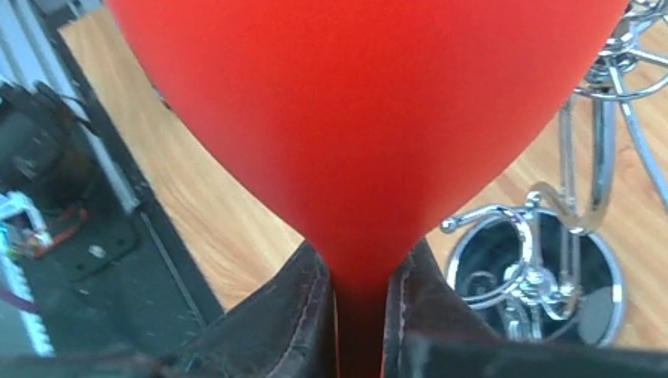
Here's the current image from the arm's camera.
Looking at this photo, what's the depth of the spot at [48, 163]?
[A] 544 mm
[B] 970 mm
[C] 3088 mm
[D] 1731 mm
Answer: A
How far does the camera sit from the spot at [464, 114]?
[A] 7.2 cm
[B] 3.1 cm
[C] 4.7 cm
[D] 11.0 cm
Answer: A
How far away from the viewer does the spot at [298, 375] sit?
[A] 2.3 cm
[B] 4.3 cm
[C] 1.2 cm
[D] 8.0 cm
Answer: D
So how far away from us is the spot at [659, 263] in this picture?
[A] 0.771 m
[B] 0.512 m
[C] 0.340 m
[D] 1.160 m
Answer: B
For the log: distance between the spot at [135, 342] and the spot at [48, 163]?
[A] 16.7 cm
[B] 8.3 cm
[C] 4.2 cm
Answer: A
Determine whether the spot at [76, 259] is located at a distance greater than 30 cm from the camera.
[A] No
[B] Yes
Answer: B
